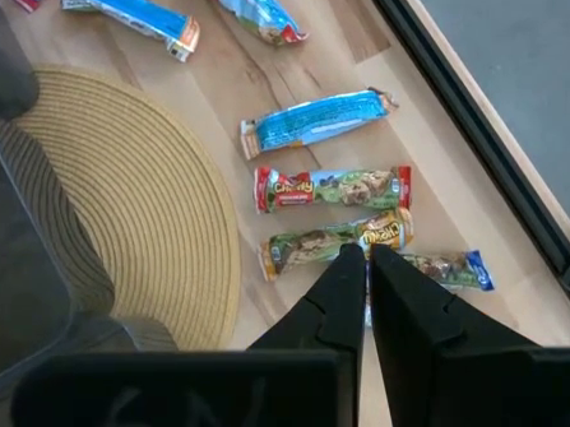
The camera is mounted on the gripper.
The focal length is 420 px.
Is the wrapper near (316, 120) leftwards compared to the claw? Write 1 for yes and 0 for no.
1

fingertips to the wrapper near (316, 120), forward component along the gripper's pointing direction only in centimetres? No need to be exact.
About 25 cm.

